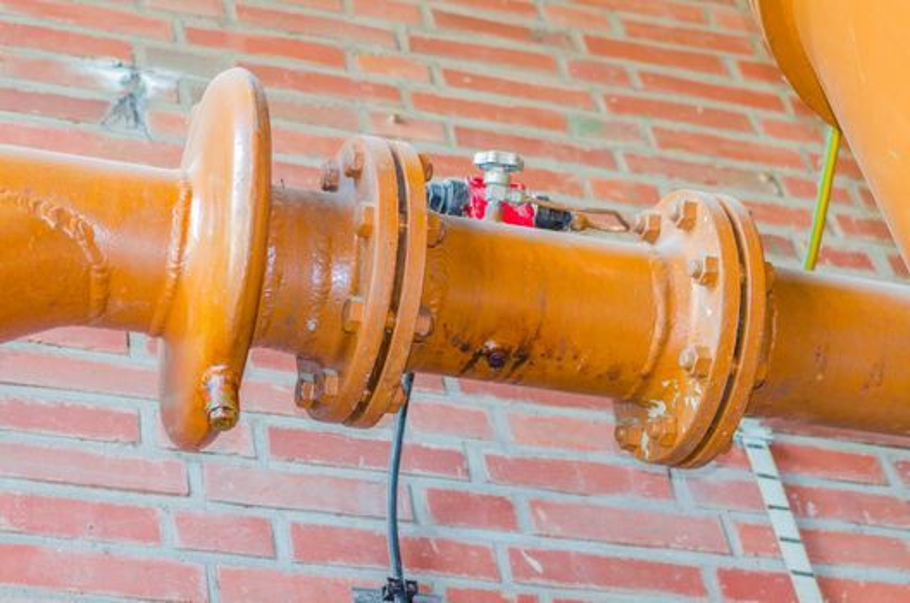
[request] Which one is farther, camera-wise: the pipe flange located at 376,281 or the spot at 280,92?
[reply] the spot at 280,92
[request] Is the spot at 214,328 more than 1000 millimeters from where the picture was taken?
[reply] yes
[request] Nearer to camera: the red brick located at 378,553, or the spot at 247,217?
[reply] the spot at 247,217
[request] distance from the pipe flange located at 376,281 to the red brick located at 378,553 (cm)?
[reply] 91.9 centimeters
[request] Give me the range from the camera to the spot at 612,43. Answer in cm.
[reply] 320.8 centimeters
